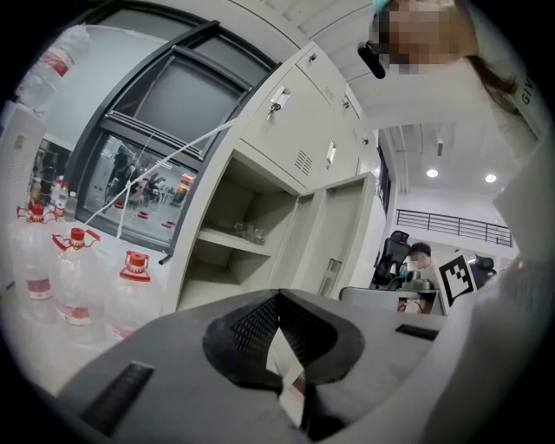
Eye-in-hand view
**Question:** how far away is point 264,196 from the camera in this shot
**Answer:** About 638 mm

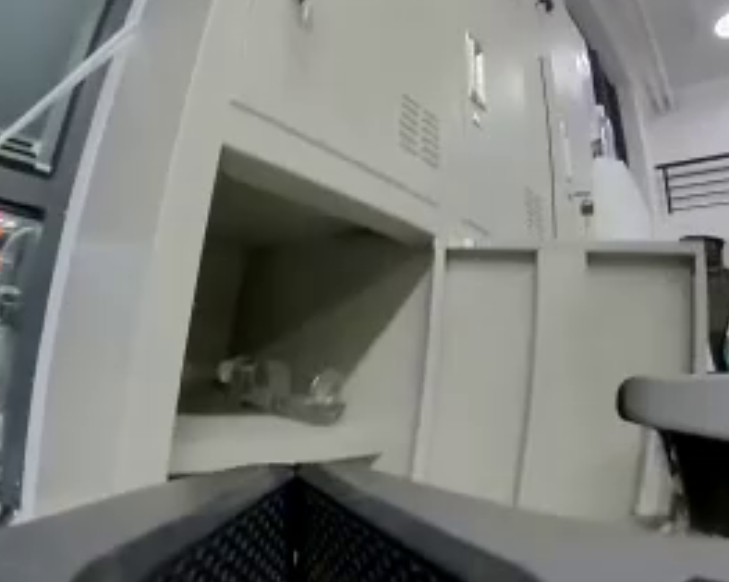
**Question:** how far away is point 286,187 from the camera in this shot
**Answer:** About 312 mm

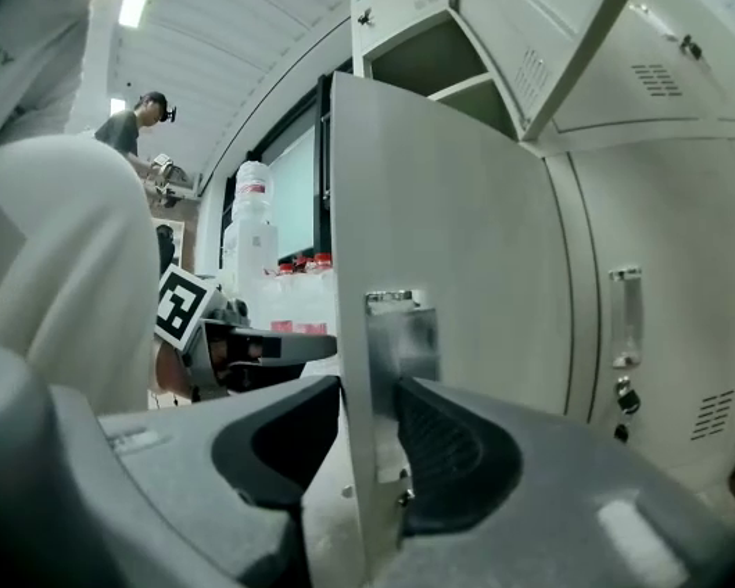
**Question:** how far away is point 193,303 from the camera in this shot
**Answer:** About 155 mm

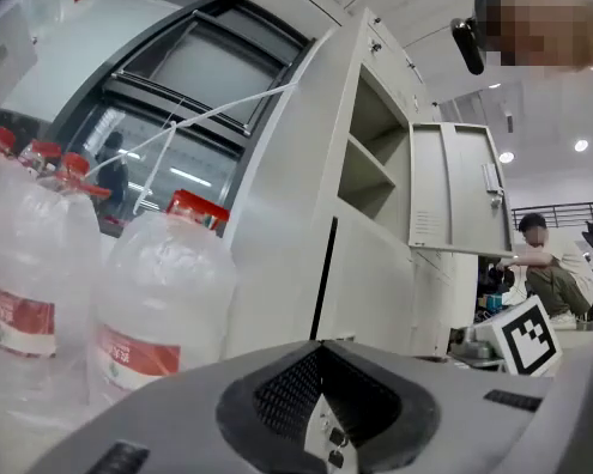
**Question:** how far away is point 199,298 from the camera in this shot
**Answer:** About 279 mm

